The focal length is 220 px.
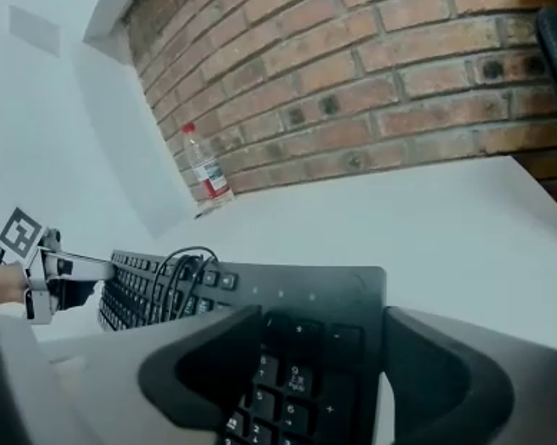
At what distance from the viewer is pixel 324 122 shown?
0.389 meters

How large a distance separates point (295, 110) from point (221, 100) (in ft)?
0.671

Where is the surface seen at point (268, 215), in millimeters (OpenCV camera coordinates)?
(-19, -14, 417)

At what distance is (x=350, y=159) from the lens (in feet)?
1.326

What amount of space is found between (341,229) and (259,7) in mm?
448

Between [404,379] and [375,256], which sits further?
[375,256]

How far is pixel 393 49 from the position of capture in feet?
0.829

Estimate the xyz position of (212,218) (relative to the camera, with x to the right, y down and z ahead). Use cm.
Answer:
(-16.5, -1.0, 54.7)

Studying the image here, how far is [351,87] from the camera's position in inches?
12.80

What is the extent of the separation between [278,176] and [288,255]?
0.290m

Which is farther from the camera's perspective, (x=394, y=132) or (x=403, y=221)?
(x=394, y=132)

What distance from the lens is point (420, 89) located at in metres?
0.265

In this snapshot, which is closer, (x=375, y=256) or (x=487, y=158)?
(x=375, y=256)

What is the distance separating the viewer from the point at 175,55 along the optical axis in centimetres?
47.9

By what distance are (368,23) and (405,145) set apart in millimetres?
222

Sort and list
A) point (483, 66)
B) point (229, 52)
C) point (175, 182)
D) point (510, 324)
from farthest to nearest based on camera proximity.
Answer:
point (175, 182)
point (229, 52)
point (483, 66)
point (510, 324)

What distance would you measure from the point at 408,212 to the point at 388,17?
31.3 centimetres

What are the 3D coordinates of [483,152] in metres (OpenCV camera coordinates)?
(0.344, -0.117, 0.256)

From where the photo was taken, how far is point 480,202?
0.624 feet

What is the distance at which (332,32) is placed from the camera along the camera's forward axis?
0.285m

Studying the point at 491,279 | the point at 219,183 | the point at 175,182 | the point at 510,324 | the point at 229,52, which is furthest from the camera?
the point at 175,182

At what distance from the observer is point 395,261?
0.624ft

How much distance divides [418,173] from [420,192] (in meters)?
0.072
